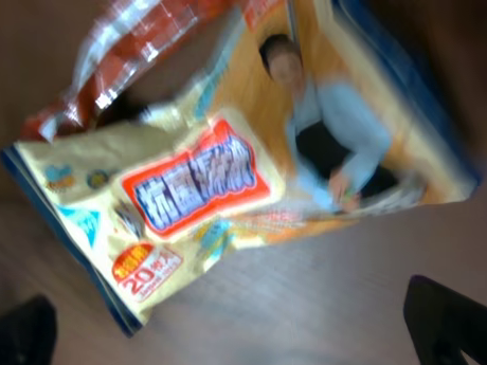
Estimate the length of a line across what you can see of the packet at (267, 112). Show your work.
Actual span ≈ 20.2 cm
Edge pixels: (36, 206), (406, 56)
Span in pixels = √((406 - 36)² + (206 - 56)²) = 399 px
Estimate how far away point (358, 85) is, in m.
0.142
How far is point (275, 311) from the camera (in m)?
0.231
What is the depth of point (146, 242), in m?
0.189
